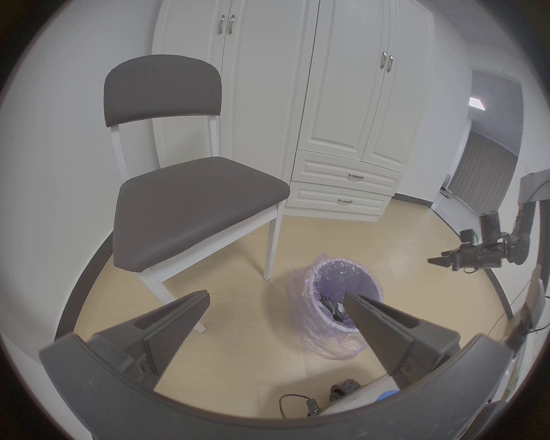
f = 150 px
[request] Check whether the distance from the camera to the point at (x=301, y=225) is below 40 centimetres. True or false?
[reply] False.
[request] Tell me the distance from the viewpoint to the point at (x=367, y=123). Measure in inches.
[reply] Roughly 25.1 inches.
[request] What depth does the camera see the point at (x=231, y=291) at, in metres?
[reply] The camera is 0.560 metres from the point at (x=231, y=291).
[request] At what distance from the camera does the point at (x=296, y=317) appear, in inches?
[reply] The depth is 13.8 inches.
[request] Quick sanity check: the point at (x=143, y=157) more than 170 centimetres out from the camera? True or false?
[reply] False.
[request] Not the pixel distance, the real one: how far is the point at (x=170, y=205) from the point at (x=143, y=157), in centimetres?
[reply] Somewhere around 95.6 centimetres.
